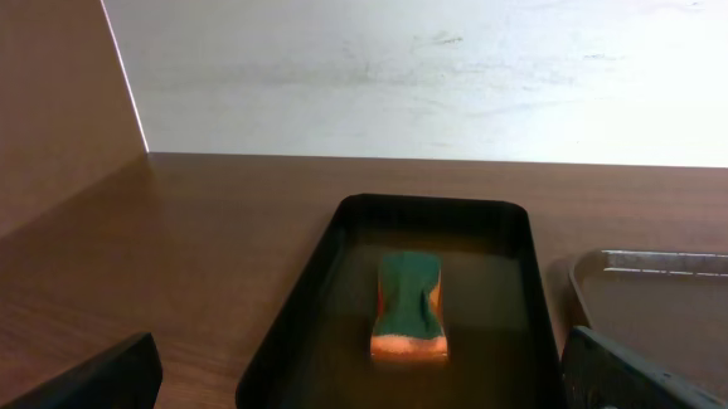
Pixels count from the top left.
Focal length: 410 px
Could you estimate how far the point at (491, 126) is from the camera in cm? 57.8 centimetres
How far into the scene is the point at (151, 88), counting from the camera in cm? 66.3 centimetres
Tell me if the point at (265, 268) is nearer to the camera than 80 centimetres. Reply YES or NO. YES
Distance from camera to the point at (87, 35): does it exceed 30 centimetres? Reply YES or NO. YES
Check whether the point at (57, 169) lies at a greater depth than the point at (461, 324). Reply YES or NO. YES
distance from camera to the point at (640, 205) in cm? 47.0 centimetres
What is the direct line distance between the point at (151, 88) and the point at (265, 268) in cm? 43.6 centimetres
